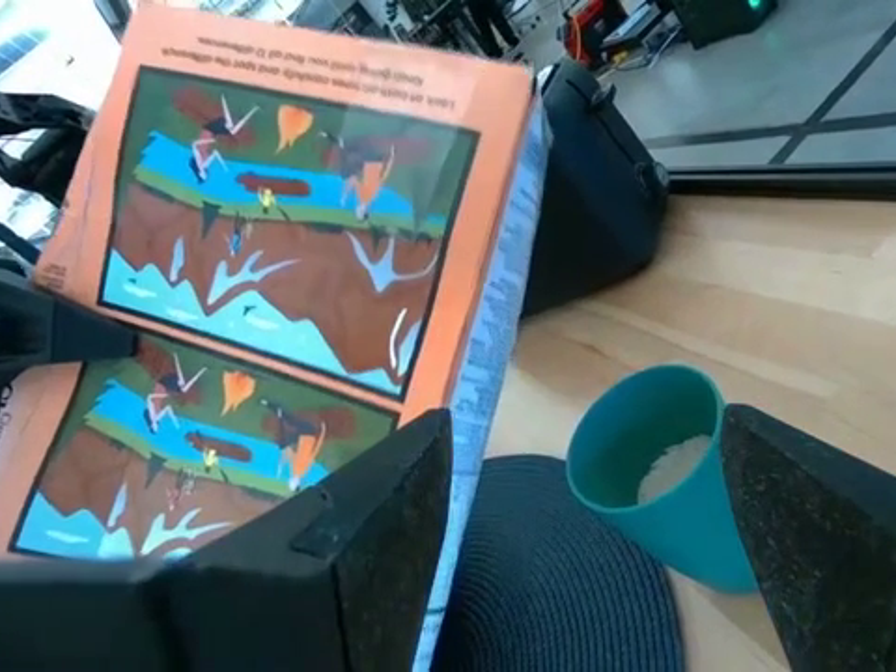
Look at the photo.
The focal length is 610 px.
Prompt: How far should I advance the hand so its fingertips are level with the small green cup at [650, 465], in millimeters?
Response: 178

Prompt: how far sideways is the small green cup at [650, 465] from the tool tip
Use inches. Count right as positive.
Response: 2.1

